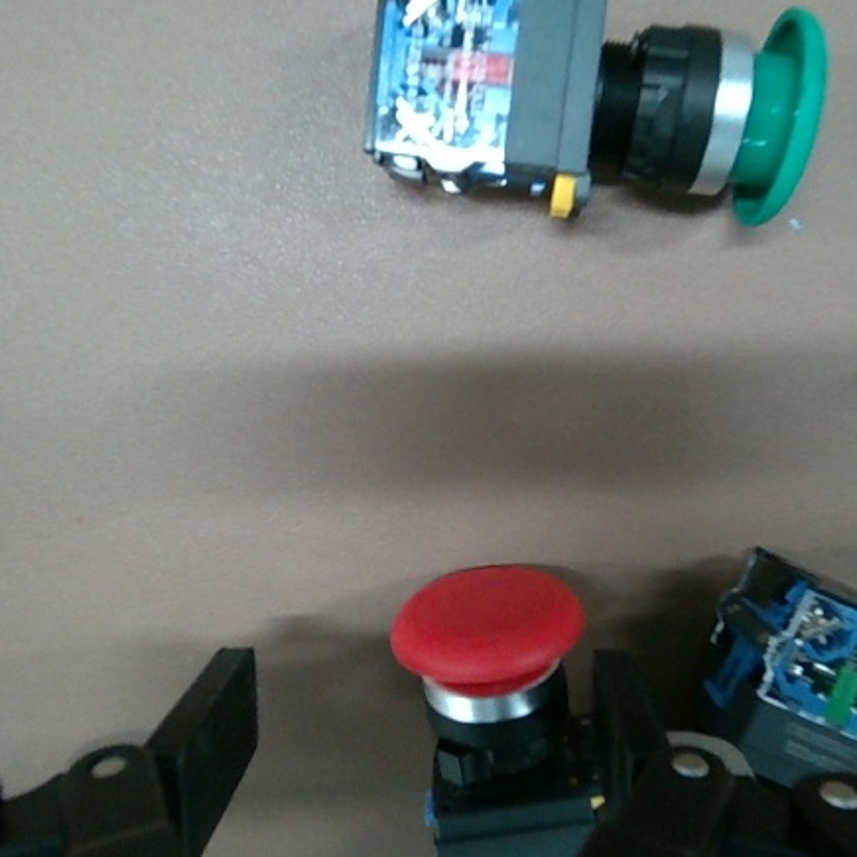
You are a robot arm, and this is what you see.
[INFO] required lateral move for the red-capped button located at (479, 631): right
